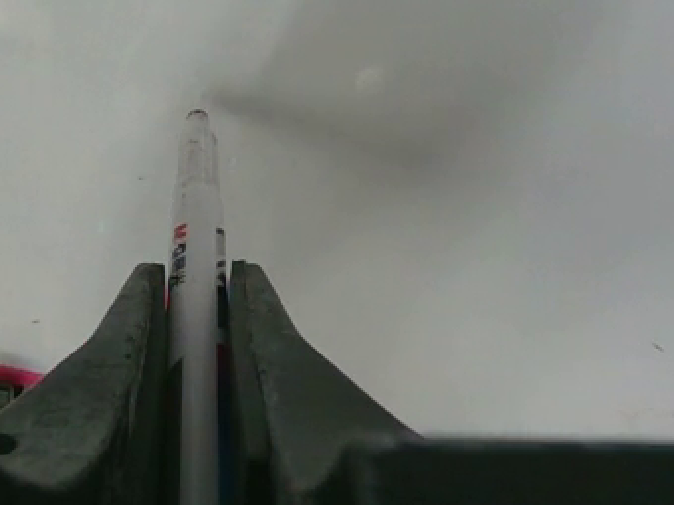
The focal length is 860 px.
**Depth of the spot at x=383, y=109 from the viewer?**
Approximately 19.0 cm.

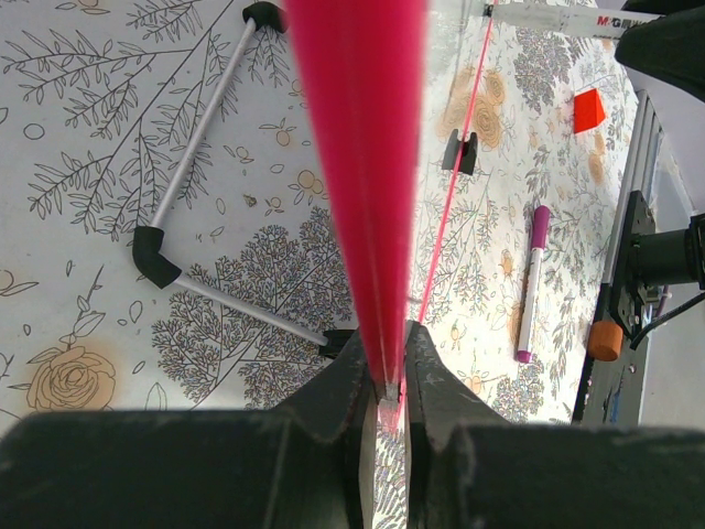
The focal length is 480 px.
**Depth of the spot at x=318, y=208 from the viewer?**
Approximately 26.1 cm.

